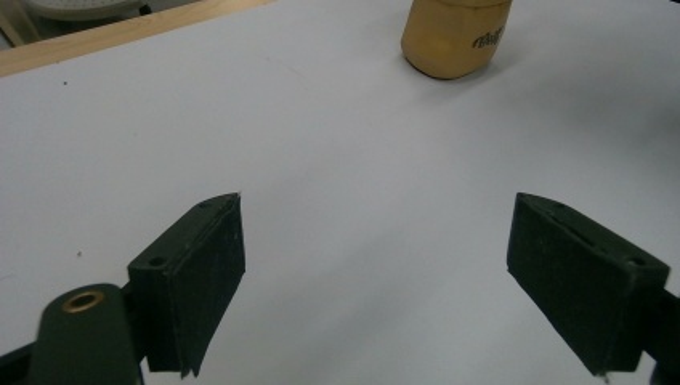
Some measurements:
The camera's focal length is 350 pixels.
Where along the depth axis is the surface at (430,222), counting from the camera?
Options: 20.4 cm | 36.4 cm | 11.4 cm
20.4 cm
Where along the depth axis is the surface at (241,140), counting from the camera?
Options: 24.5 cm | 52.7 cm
24.5 cm
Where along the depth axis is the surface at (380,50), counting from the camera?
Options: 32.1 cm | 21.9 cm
32.1 cm
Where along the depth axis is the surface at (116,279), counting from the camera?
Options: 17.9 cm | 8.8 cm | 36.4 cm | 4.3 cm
17.9 cm
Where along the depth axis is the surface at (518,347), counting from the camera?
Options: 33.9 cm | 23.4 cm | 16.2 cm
16.2 cm
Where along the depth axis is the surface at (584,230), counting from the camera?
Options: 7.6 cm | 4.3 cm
7.6 cm
